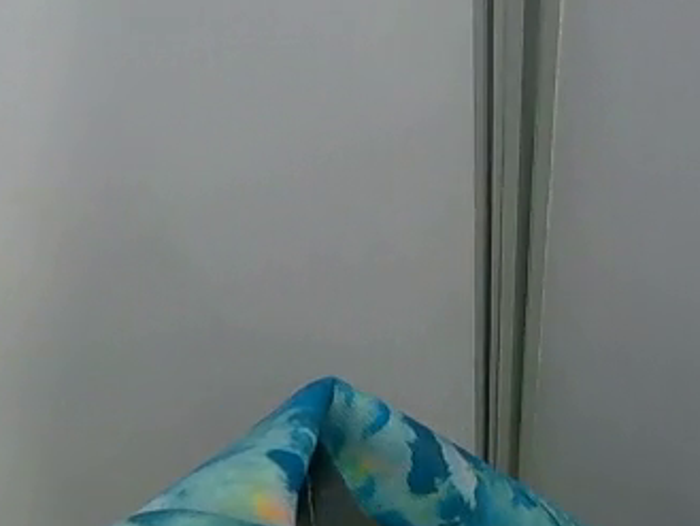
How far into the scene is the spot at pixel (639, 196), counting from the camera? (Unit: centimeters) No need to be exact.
38cm
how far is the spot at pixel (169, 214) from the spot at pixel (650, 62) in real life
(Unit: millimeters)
220mm
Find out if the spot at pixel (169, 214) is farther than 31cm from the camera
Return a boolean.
true
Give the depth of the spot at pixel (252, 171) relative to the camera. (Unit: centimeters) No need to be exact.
41cm
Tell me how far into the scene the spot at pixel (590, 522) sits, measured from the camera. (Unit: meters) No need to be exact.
0.51m
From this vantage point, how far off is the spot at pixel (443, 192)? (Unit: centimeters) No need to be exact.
47cm
